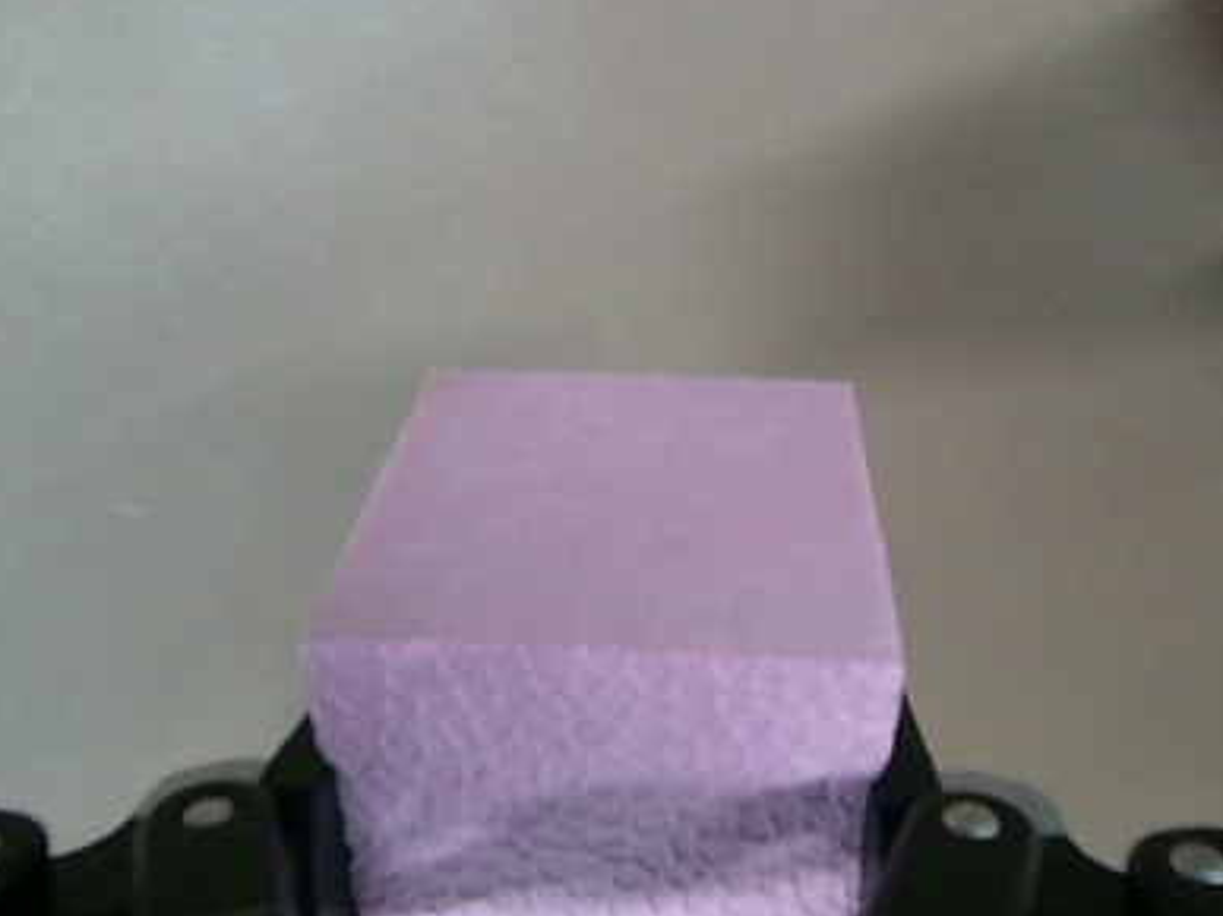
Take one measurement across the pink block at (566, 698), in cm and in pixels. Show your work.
Actual span ~ 5.9 cm
Edges: (314, 698), (899, 698)
Span in pixels = 899 - 314 = 585 px
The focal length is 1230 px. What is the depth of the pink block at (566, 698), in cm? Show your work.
Depth = focal length * actual span / span in pixels = 1230 * 5.9 / 585 = 12.4 cm
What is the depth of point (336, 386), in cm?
32.7
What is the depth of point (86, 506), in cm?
34.2
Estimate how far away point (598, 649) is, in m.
0.121
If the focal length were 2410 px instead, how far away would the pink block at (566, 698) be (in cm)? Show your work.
Depth = focal length * actual span / span in pixels = 2410 * 5.9 / 585 = 24.3 cm
